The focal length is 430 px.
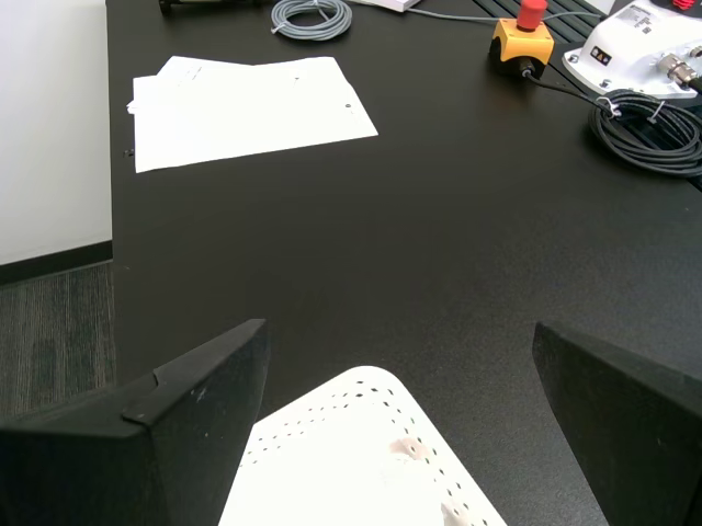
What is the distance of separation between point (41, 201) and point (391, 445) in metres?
1.308

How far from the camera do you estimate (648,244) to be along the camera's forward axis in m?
0.452

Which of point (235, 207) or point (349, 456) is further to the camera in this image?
point (235, 207)

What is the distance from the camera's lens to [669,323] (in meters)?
0.390

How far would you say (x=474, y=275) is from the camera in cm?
41.0

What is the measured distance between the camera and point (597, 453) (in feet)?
0.269

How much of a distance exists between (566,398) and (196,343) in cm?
31.2

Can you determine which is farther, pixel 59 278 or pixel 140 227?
pixel 59 278

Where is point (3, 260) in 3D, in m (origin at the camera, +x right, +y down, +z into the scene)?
(-1.084, -0.011, 1.282)

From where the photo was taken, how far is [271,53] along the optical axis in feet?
2.141

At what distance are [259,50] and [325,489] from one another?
0.622 metres

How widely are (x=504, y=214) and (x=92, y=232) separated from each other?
4.307 ft

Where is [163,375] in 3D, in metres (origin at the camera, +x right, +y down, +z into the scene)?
(-0.033, 0.019, 0.072)

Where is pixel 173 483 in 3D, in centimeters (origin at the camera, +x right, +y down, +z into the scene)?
(-2.8, 3.3, 6.3)

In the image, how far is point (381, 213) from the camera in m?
0.453

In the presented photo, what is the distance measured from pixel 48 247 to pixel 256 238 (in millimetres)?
1237

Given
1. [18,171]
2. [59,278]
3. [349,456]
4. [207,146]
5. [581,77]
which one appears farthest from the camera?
[59,278]

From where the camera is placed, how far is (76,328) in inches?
50.55

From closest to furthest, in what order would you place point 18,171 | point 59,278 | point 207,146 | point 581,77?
point 207,146
point 581,77
point 18,171
point 59,278

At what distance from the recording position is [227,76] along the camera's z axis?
23.78 inches

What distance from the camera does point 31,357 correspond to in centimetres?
121.6

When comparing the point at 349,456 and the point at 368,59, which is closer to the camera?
the point at 349,456

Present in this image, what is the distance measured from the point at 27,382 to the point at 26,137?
66.0cm
